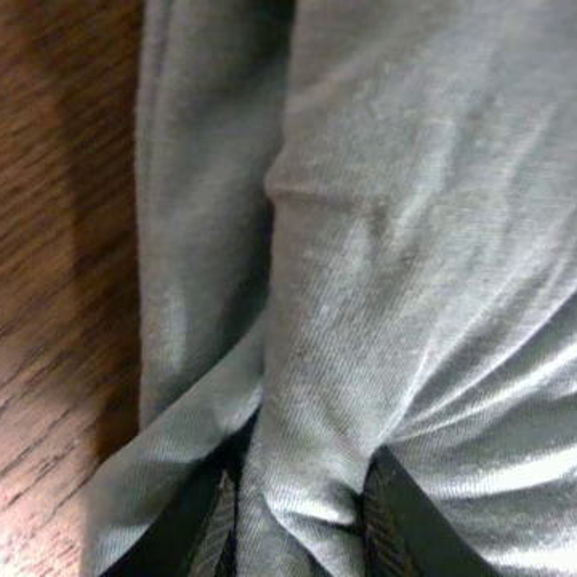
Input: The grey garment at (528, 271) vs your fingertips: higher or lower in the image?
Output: higher
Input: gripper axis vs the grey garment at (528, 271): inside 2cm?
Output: no
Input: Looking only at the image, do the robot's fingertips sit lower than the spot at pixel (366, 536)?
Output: no
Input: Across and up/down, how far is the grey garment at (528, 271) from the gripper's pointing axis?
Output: right by 0.042m; up by 0.033m
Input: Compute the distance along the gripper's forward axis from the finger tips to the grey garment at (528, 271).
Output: 0.017m
